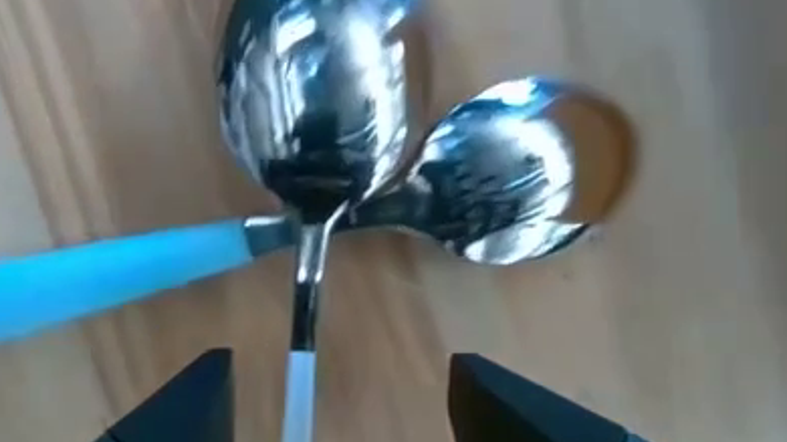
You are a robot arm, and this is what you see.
I need the distance from the fingertips to the blue-handled spoon located at [23, 297]. Answer in m. No need to be exact. -> 0.06 m.
L/R offset to the orange-handled spoon located at [299, 376] from the tips (m)? No need to be exact. -> 0.01 m left.
